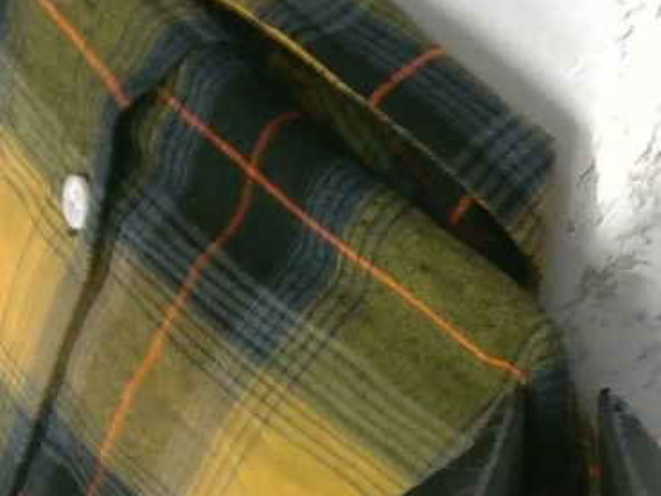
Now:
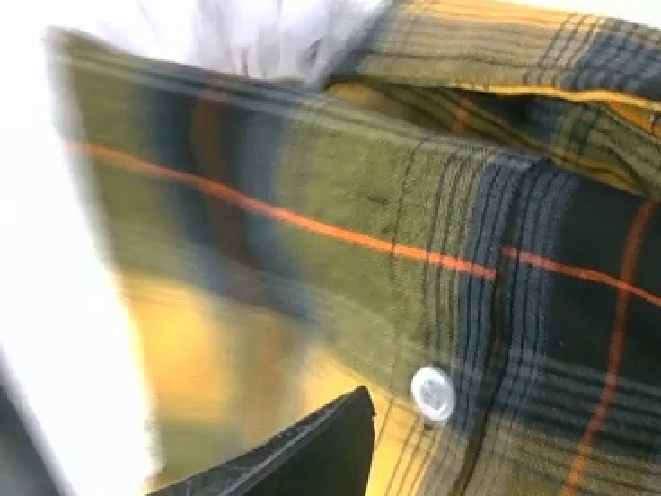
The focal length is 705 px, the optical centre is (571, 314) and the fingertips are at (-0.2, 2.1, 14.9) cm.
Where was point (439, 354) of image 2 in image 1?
[88, 166]
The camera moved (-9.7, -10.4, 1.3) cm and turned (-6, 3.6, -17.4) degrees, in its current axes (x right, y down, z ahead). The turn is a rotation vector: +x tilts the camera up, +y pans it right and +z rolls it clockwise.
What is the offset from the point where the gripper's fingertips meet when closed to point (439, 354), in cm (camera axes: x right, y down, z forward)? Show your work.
Match in image 1: (88, 166)
Lens distortion: small
Corrected for the turn = (88, 166) rotated by (6, -3.6, 17.4) degrees = (84, -80)
Disparity in y = -80 - 354 = -434 px
Pixels from centre = -80 - 314 = -394 px
Depth = (focal length · move down - pixels from centre · move ahead) / disparity = (705 · (-10.4) - (-394) · 1.3) / (-434) = (-7332 - (-512.2)) / (-434) = -6819.8 / (-434) = 15.7 cm
Right of the camera = (x - centre x) · depth / focal length = (439 - 571) · 15.7 / 705 = -2.9 cm
Down from the camera = (y - centre y) · depth / focal length = (354 - 314) · 15.7 / 705 = 0.9 cm
From the fingertips = (right, down, depth) - fingertips = (-2.9, 0.9, 15.7) - (-0.2, 2.1, 14.9) = (-2.7, -1.2, 0.8) cm
If I closed now, would that point be between the fingertips? maybe
